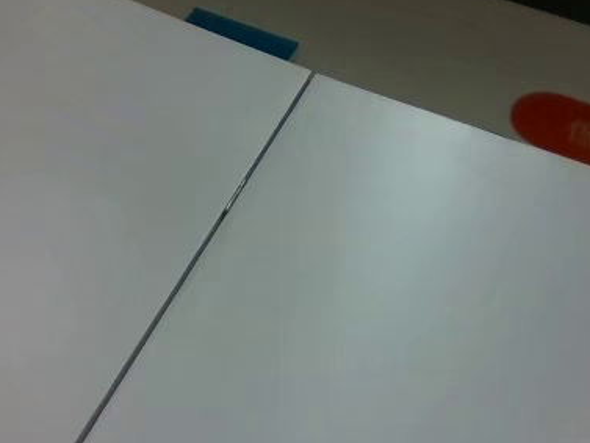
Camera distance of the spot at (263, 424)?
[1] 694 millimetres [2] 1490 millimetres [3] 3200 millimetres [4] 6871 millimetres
1
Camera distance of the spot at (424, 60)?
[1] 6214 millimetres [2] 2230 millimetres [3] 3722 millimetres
2
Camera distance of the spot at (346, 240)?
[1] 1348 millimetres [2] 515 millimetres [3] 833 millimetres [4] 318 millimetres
3
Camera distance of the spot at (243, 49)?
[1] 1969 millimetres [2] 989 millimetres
2
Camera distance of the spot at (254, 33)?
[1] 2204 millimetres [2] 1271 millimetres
1
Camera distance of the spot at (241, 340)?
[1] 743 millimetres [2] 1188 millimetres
1
